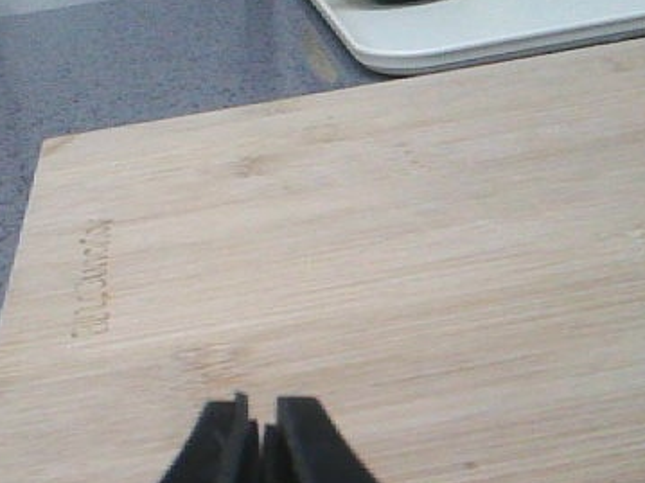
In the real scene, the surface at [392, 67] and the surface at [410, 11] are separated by 11 cm, point to point.
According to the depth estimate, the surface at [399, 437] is 18 cm from the camera.
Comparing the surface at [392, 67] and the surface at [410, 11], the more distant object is the surface at [410, 11].
